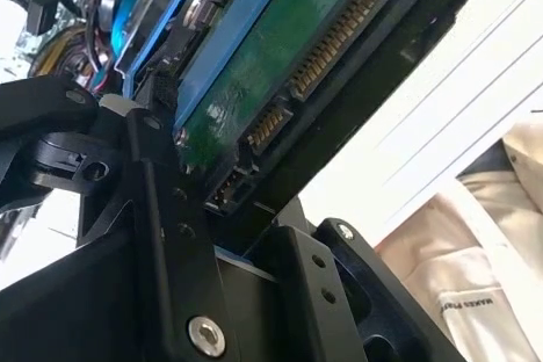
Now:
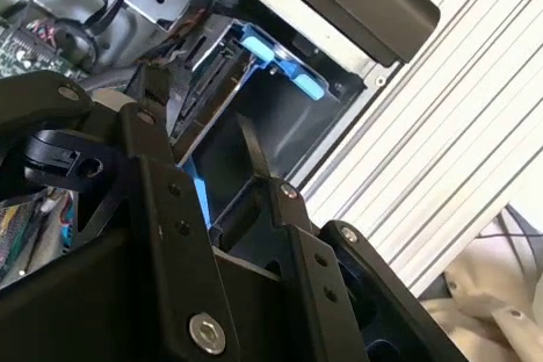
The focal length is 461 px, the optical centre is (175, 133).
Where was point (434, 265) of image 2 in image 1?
[486, 135]
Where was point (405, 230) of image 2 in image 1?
[456, 98]
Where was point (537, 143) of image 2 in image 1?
out of view
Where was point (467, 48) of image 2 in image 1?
out of view
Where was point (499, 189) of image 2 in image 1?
out of view
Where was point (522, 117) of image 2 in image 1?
out of view
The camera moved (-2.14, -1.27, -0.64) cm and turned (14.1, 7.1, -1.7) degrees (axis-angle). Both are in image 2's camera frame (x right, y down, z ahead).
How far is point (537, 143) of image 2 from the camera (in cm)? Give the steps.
Same point in image 1: out of view, so can't triangulate
Depth: about 42.5 cm
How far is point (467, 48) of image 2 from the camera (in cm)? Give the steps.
Same point in image 1: out of view, so can't triangulate
Depth: about 38.7 cm
